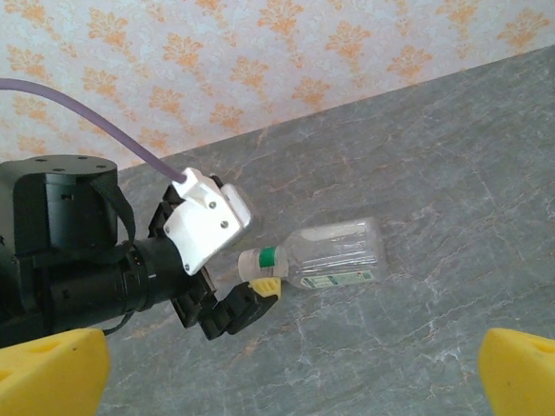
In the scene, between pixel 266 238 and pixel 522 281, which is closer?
pixel 522 281

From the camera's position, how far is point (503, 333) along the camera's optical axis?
0.084m

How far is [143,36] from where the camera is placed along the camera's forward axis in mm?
490

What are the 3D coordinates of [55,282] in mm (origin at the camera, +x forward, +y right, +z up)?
(246, -144, -48)

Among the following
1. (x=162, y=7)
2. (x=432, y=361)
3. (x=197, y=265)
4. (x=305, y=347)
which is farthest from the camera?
(x=162, y=7)

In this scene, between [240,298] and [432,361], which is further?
[432,361]

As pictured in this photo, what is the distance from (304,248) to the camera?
1.304 feet

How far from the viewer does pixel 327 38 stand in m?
0.482

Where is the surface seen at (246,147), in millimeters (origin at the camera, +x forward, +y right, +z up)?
(598, -50, 98)

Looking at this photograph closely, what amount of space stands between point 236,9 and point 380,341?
1.367ft

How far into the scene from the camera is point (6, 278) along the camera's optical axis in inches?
9.28

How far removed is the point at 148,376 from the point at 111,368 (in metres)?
0.062

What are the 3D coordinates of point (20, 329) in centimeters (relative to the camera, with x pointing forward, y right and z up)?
(22.5, -15.2, -7.2)

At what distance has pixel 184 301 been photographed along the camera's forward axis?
1.088 ft

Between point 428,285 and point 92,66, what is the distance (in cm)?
52.4

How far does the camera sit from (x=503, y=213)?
386 mm

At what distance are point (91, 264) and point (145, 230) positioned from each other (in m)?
0.328

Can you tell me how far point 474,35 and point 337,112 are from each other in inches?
8.05

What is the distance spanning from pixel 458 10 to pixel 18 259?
513 millimetres

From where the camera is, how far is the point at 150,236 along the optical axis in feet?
1.146

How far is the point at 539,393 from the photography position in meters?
0.071

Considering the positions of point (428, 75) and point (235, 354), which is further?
point (428, 75)

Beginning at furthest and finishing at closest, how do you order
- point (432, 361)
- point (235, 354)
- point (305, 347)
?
point (235, 354) → point (305, 347) → point (432, 361)
